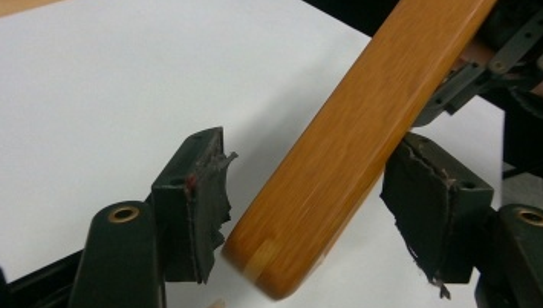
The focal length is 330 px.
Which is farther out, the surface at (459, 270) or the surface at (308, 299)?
The farther one is the surface at (308, 299).

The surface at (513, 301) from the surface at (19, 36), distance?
Somewhere around 0.383 m.

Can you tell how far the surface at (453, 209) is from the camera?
The depth is 0.072 m.

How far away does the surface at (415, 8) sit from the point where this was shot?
Depth: 0.094 m.

